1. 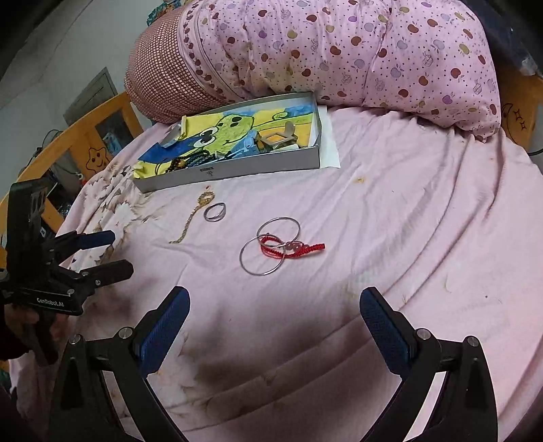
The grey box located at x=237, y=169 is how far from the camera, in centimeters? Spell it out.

twenty-nine centimetres

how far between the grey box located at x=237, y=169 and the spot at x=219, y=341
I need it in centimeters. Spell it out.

twenty-two centimetres

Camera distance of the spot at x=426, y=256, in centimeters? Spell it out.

fourteen centimetres

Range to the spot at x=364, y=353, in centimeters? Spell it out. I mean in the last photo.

eleven centimetres

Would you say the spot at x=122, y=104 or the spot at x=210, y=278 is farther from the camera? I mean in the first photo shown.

the spot at x=122, y=104

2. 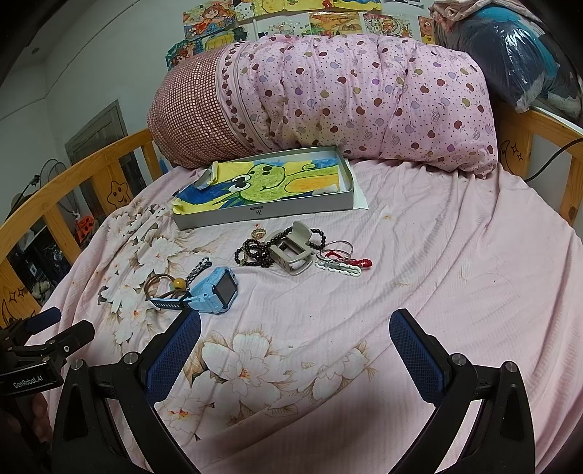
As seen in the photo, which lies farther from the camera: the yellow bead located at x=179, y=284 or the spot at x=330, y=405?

the yellow bead located at x=179, y=284

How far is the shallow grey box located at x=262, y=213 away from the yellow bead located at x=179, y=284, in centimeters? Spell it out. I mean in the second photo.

eighteen centimetres

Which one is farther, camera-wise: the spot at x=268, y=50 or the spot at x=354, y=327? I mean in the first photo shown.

the spot at x=268, y=50

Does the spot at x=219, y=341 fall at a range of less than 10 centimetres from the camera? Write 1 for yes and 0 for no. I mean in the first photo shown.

0

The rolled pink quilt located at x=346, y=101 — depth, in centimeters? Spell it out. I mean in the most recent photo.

forty centimetres

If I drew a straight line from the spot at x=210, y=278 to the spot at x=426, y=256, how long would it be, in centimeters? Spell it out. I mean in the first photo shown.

twenty centimetres

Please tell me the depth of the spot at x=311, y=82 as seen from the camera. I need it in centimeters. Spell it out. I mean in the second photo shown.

forty centimetres

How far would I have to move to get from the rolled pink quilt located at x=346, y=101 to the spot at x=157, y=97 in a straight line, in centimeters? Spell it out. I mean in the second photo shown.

fifty-nine centimetres

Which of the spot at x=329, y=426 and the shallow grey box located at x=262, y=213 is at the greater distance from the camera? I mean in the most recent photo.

the shallow grey box located at x=262, y=213

